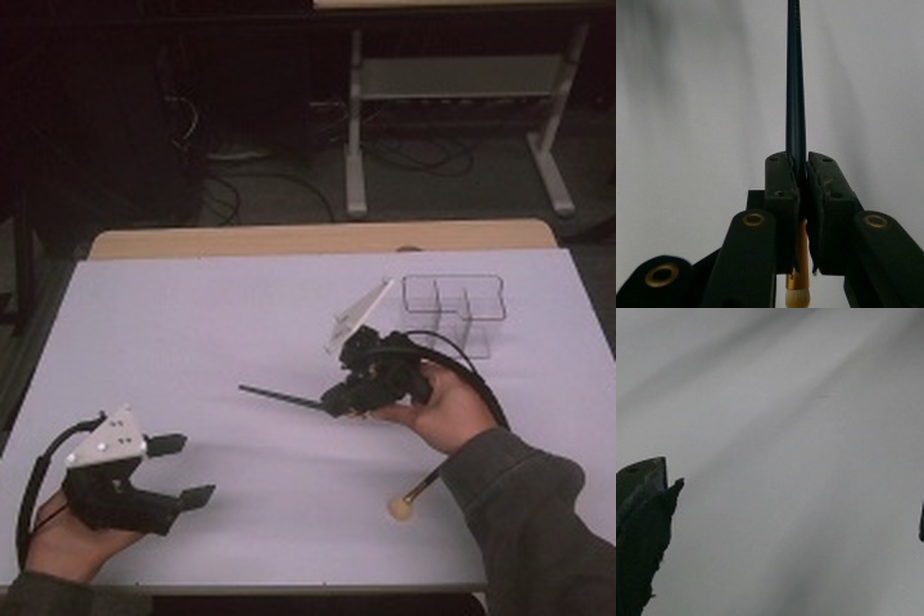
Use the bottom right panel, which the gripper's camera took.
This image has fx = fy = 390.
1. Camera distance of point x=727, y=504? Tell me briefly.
The camera is 0.190 meters from point x=727, y=504.
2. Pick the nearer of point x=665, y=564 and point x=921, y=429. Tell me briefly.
Point x=665, y=564 is nearer.
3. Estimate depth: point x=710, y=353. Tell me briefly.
Estimated at 0.253 meters.
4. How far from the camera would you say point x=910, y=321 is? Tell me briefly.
0.291 meters.
